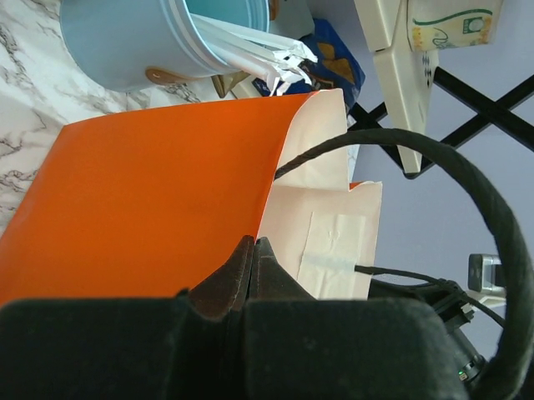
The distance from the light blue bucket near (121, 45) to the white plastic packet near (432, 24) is 349 millimetres.
